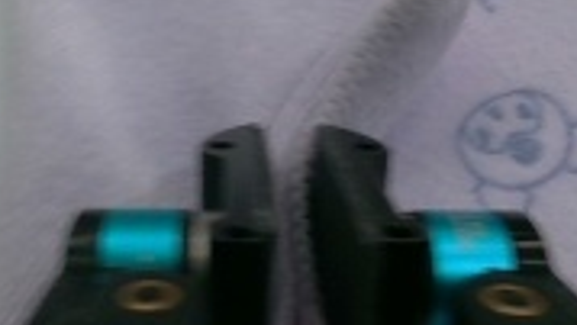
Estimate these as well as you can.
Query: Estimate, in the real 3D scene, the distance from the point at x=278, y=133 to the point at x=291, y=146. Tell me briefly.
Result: About 0.3 cm, straight-line.
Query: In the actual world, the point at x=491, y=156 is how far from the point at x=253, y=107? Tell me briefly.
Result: 3.7 cm or so.
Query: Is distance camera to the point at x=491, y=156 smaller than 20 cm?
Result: Yes
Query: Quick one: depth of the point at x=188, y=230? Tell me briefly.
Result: Close to 7.7 cm.
